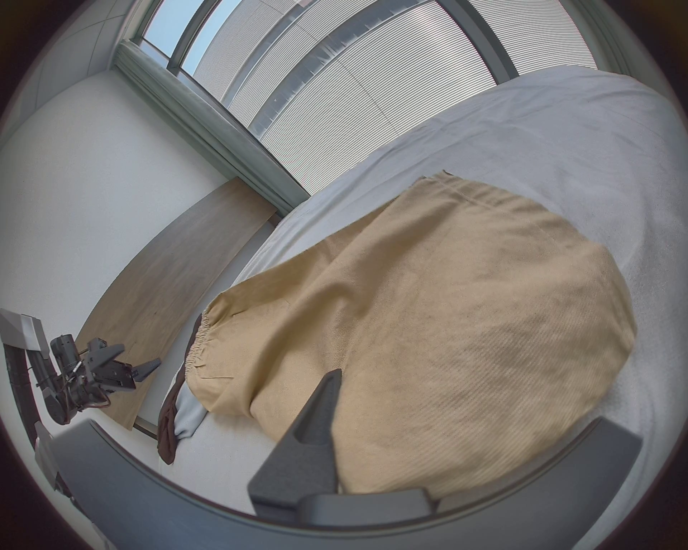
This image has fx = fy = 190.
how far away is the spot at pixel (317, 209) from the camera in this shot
61.3 centimetres
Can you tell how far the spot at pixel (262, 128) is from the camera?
94.2 centimetres
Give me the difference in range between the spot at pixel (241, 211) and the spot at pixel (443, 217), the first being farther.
91.7 centimetres
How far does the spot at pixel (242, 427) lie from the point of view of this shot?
15.4 centimetres
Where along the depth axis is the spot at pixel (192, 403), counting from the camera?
24.4 centimetres
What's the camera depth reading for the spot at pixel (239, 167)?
101.6 centimetres
